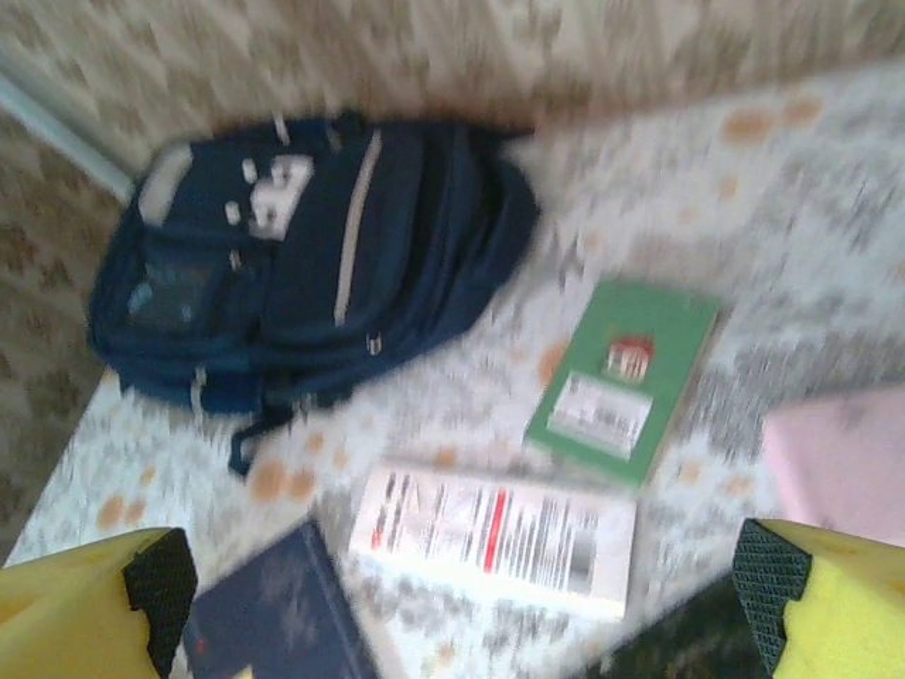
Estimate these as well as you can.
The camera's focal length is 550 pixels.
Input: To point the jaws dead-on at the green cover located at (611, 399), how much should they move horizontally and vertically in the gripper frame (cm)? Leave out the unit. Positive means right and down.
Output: (11.0, 13.1)
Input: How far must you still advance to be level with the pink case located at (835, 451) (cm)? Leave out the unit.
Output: 17.4
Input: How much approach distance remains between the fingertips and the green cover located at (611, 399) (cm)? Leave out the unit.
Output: 26.3
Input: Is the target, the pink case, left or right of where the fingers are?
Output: right
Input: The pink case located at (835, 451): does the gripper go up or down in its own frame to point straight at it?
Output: down
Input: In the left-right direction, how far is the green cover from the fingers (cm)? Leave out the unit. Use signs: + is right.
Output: 11.0
